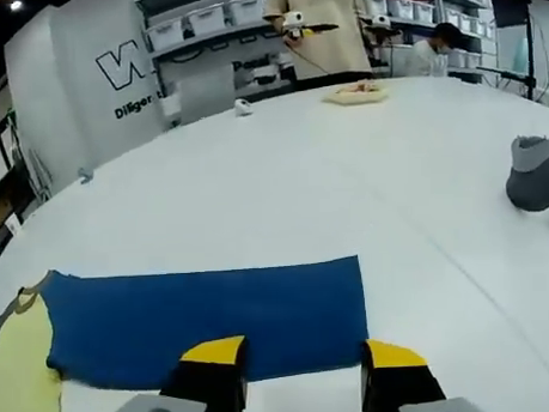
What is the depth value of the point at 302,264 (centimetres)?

roughly 21.0 centimetres

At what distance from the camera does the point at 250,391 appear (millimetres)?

roughly 128 millimetres

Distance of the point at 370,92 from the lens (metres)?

roughly 0.627 metres

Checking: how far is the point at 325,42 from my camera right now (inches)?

roughly 36.5 inches

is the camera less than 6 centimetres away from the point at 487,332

no

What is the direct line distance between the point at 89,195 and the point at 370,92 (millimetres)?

roughly 850 millimetres

